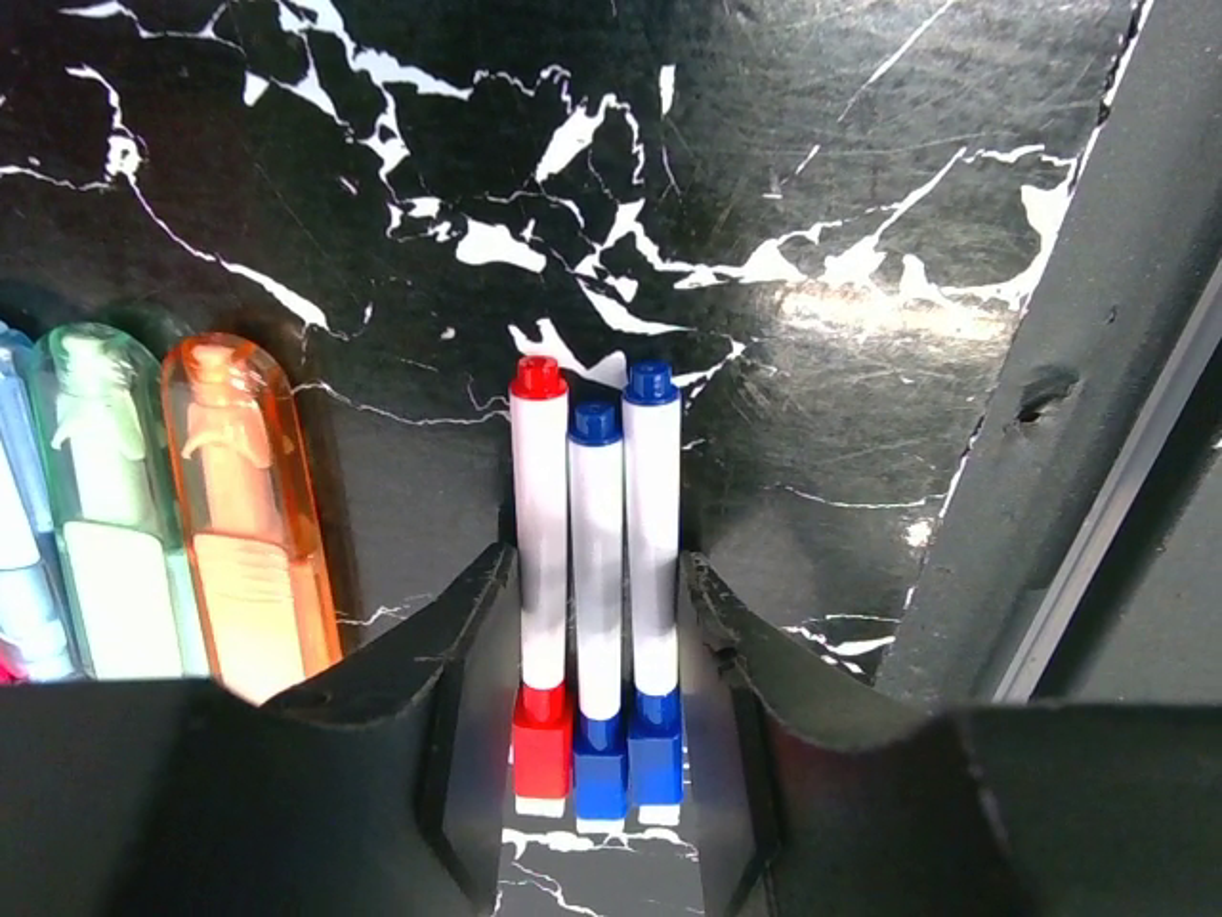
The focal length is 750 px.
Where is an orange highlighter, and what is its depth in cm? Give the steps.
Location: (252, 530)
Edges: (183, 527), (313, 503)
Size in the image = sqrt((313 - 183)**2 + (527 - 503)**2) = 132 px
Real size ~ 2.4 cm
Depth = focal length * real size / size in the image = 750 * 2.4 / 132 = 13.6 cm
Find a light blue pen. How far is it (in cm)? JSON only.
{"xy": [35, 648], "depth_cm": 15.8}
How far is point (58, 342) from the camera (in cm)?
12.4
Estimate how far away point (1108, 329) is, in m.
0.137
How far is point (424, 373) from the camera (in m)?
0.133
